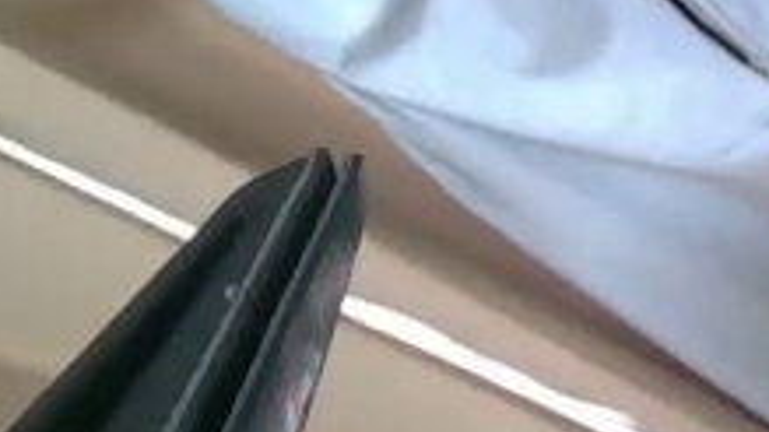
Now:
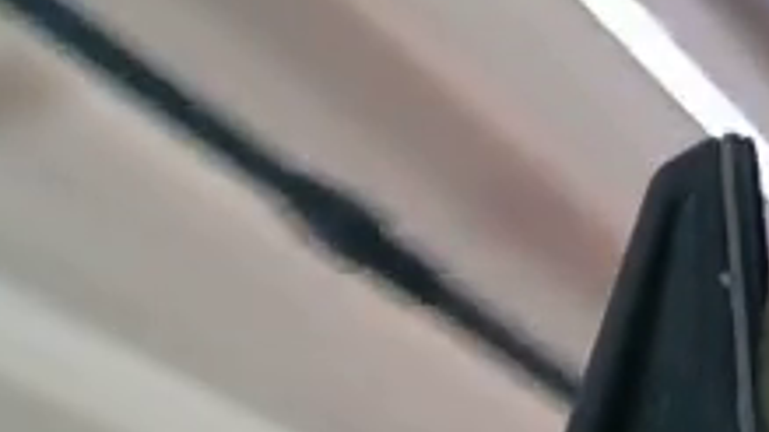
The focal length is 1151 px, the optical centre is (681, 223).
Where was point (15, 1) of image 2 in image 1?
out of view
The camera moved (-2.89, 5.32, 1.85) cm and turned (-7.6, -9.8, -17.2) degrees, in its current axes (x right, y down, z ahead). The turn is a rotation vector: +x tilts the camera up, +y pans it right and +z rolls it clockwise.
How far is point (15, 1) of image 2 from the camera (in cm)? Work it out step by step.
Match in image 1: out of view, so can't triangulate
Estimated depth ≈ 46.0 cm
